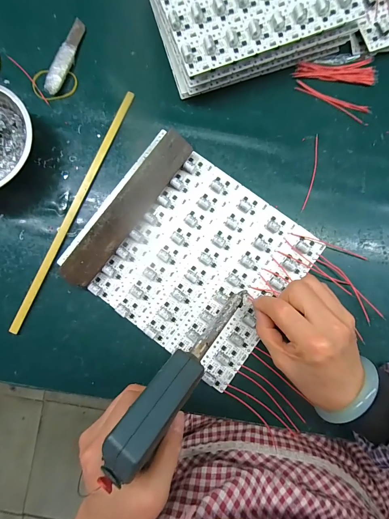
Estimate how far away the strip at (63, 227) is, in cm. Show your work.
Edges: (131, 91), (12, 334)
True size across the view ≈ 32.0 cm
Size in pixels = √((131 − 12)² + (334 − 91)²) = 271 px
Focal length ≈ 260 px
Depth = focal length × true size ÷ size in pixels = 260 × 32.0 ÷ 271 = 30.7 cm
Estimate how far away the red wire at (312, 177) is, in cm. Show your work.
Edges: (318, 134), (304, 209)
True size across the view ≈ 9.0 cm
Size in pixels = √((318 − 304)² + (209 − 134)²) = 76 px
Depth = focal length × true size ÷ size in pixels = 260 × 9.0 ÷ 76 = 30.8 cm
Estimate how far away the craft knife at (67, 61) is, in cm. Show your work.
Edges: (82, 22), (47, 93)
True size across the view ≈ 9.9 cm
Size in pixels = √((82 − 47)² + (93 − 22)²) = 79 px
Depth = focal length × true size ÷ size in pixels = 260 × 9.9 ÷ 79 = 32.6 cm
